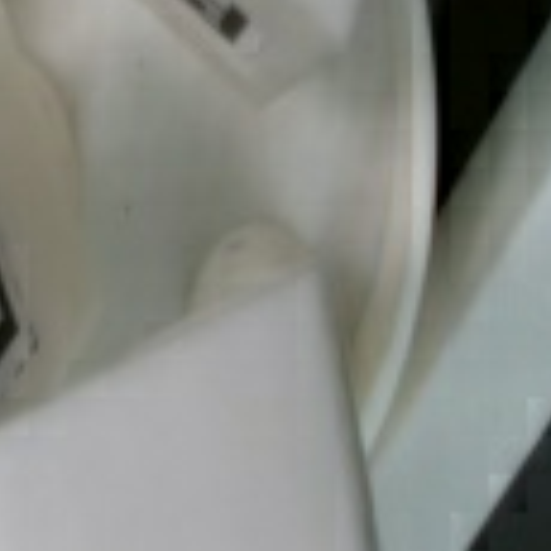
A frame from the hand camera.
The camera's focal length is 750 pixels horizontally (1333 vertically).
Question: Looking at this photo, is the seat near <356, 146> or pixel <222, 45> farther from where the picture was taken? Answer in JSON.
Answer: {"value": "seat near <356, 146>"}

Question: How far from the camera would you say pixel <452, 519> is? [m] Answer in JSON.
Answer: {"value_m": 0.147}

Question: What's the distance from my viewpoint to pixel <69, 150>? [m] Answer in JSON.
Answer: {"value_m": 0.150}

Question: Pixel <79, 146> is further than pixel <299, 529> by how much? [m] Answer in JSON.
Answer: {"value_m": 0.087}

